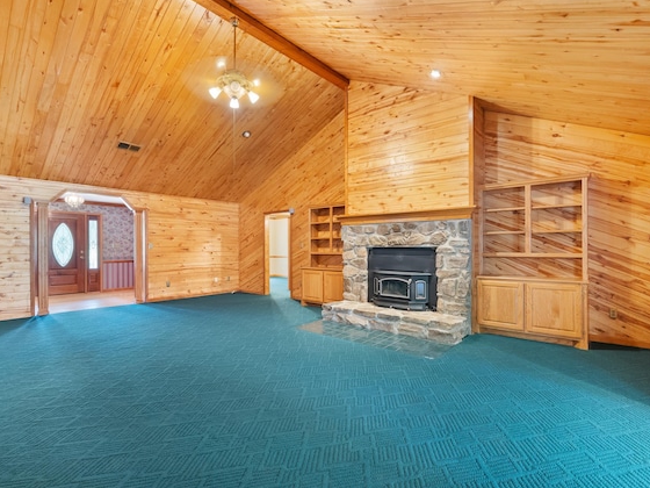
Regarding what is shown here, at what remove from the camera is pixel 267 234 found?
837 centimetres

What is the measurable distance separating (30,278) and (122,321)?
1990 millimetres

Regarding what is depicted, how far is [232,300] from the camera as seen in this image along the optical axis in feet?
24.5

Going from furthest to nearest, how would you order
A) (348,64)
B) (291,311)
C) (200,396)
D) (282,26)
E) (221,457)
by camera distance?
(291,311) → (348,64) → (282,26) → (200,396) → (221,457)

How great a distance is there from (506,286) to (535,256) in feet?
1.86

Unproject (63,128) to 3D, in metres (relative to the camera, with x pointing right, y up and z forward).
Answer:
(-3.91, 1.72, 4.79)

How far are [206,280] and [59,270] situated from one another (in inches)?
153

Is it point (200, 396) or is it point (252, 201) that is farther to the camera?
point (252, 201)

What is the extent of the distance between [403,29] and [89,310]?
699 centimetres

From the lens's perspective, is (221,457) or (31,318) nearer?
(221,457)

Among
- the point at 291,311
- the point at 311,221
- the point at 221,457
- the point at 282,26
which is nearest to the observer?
the point at 221,457

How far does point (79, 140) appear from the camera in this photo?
511 cm

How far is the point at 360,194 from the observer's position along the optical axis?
18.5 ft

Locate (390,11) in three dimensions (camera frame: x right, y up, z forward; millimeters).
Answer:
(583, 2092, 3004)

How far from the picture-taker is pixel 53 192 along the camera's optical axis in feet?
19.3

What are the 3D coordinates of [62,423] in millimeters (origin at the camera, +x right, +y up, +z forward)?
(-1865, -1271, 2257)

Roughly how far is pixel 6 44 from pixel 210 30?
7.36ft

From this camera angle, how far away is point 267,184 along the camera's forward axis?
26.8 feet

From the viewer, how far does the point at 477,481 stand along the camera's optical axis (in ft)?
5.81

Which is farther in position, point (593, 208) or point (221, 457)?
point (593, 208)

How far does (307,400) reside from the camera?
265 centimetres

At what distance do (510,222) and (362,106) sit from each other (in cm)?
296

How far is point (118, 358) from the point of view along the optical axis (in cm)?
358
